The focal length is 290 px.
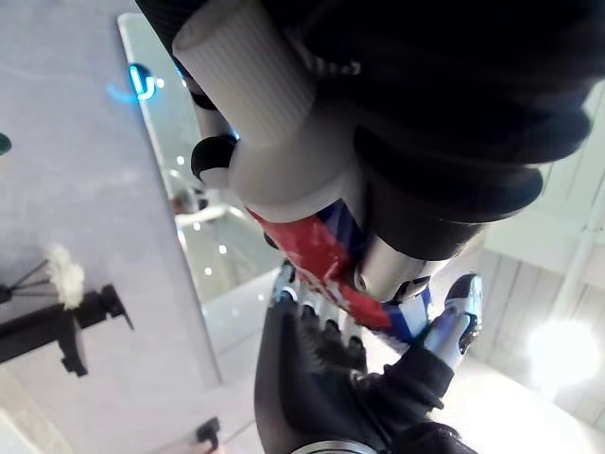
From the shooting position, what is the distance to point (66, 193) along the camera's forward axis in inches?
16.21

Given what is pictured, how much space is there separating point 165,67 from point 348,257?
0.506 metres

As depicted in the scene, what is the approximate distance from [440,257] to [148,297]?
0.592 meters

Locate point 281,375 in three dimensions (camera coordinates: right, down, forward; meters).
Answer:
(-0.015, 0.072, 0.147)

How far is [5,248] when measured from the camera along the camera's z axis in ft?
1.261

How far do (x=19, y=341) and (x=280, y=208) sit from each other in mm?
517

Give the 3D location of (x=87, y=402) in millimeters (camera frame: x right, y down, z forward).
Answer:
(-422, 315, 534)

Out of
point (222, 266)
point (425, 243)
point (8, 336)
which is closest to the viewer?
point (425, 243)

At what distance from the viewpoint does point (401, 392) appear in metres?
0.155

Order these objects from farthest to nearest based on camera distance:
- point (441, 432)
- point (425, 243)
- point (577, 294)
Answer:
point (577, 294) > point (441, 432) > point (425, 243)

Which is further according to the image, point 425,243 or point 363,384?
point 363,384

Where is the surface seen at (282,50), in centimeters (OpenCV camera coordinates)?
(-0.6, -4.0, 6.1)

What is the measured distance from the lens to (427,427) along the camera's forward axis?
5.22 inches

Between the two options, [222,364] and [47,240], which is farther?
[222,364]

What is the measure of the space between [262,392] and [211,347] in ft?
2.050

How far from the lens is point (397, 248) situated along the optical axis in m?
0.079

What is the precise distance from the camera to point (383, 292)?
97mm

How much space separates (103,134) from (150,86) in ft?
0.337

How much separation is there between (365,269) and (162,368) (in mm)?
689

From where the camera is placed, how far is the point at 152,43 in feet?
1.398

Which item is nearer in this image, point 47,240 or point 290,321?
point 290,321

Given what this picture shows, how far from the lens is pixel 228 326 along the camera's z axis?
0.711 meters

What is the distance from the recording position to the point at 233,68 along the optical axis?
0.201 ft
